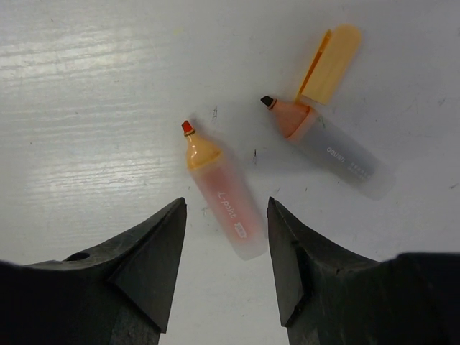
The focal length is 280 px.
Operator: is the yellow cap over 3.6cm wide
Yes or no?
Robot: No.
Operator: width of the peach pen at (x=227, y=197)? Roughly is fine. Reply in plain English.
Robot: Edge to edge, the peach pen at (x=227, y=197) spans 3cm.
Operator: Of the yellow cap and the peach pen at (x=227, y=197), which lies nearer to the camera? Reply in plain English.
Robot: Of the yellow cap and the peach pen at (x=227, y=197), the shallower in depth is the yellow cap.
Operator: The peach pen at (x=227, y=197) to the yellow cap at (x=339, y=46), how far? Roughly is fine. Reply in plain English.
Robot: A string stretched from the peach pen at (x=227, y=197) to the yellow cap at (x=339, y=46) would measure 11cm.
